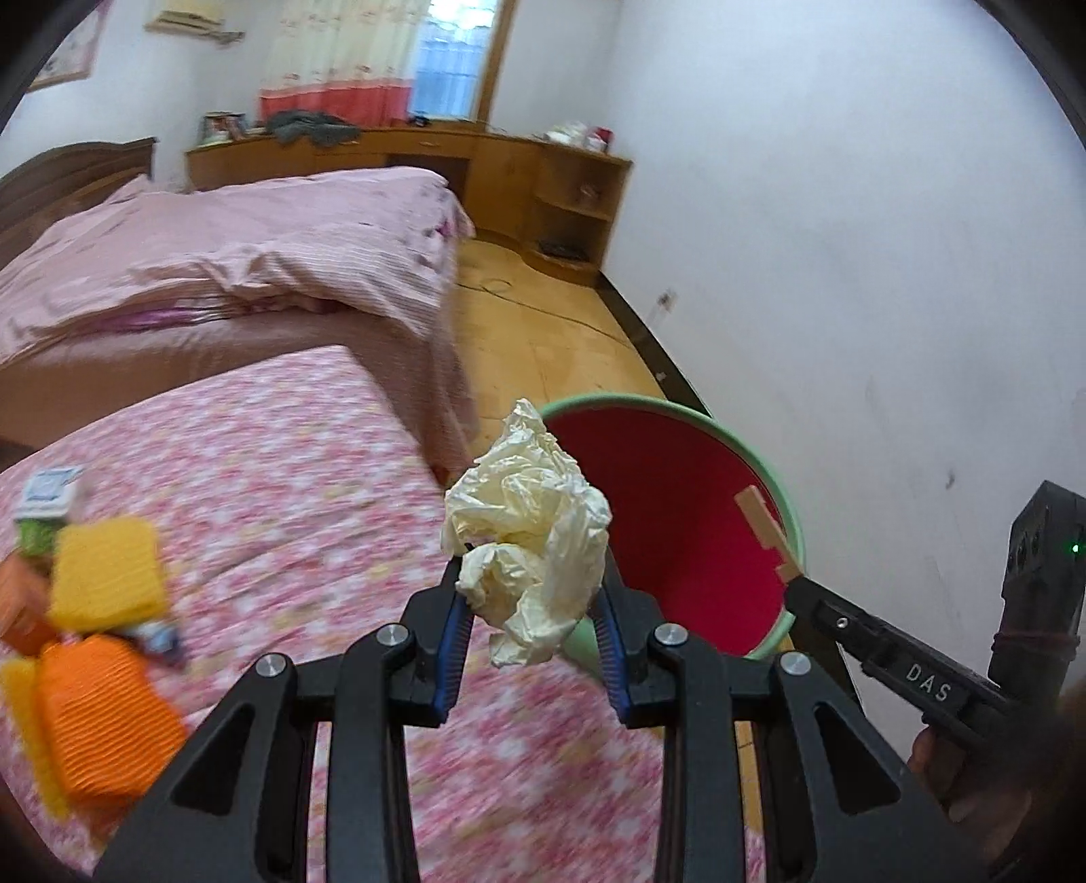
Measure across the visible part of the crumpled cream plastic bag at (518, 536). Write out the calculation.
Physical size ≈ 3.7 cm
Endpoints: (461, 562), (605, 498)
Apparent size = √((605 − 461)² + (562 − 498)²) = 158 px
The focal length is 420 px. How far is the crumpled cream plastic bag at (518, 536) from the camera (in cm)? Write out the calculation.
Distance from the camera = focal length × physical size ÷ apparent size = 420 × 3.7 ÷ 158 = 9.8 cm
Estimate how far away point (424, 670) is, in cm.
6.9
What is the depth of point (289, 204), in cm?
105.3
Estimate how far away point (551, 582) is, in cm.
9.1
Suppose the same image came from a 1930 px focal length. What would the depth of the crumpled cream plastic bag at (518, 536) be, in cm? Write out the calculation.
Distance from the camera = focal length × physical size ÷ apparent size = 1930 × 3.7 ÷ 158 = 45.2 cm
